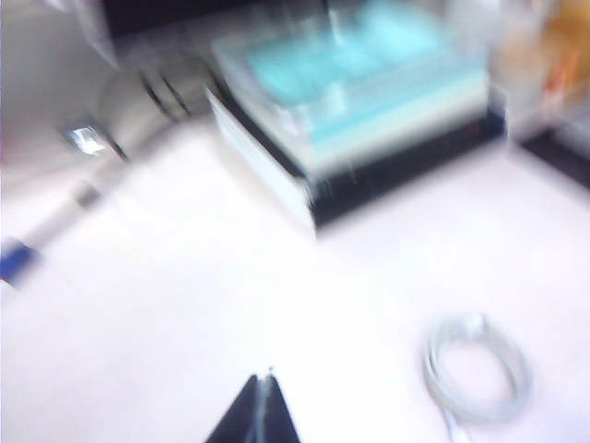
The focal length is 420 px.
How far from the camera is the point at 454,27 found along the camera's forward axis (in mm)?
635

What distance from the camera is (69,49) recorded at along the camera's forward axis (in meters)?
0.424

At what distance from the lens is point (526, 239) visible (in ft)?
1.359

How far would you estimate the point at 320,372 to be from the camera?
1.054 ft

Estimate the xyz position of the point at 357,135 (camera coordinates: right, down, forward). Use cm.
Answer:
(5.3, -8.6, 41.0)

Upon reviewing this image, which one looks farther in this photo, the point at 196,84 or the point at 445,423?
the point at 196,84

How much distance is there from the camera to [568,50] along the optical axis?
55.1cm

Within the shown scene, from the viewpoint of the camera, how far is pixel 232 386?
1.027 feet

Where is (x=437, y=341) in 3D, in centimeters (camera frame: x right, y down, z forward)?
(10.9, 9.6, 34.0)

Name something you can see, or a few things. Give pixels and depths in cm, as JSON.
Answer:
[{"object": "coil", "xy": [477, 369], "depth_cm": 32.5}]

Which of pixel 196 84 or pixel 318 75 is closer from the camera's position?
pixel 318 75

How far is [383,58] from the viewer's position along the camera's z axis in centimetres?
45.6

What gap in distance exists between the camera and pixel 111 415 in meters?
0.298

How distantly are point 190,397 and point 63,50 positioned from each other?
1.177ft

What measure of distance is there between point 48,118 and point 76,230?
146mm

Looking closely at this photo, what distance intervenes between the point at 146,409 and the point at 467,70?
17.76 inches

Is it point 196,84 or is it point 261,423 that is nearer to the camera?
point 261,423

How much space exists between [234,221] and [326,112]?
5.55 inches
